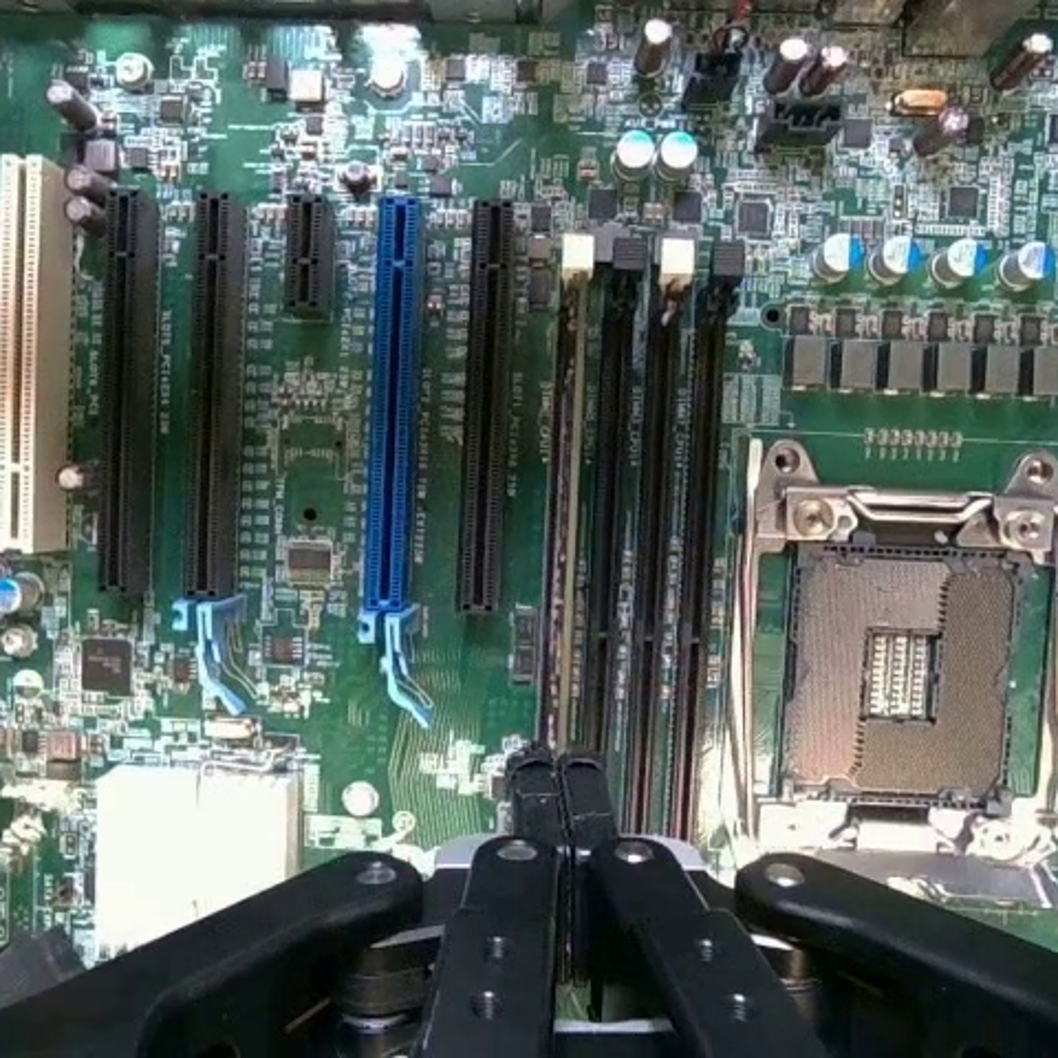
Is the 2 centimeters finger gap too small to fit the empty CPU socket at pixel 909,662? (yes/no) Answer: Yes.
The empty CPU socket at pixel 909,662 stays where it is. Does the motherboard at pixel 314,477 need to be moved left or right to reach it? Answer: right
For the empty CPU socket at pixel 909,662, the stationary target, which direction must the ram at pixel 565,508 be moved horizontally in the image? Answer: right
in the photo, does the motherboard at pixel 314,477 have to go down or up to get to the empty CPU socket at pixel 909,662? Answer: down
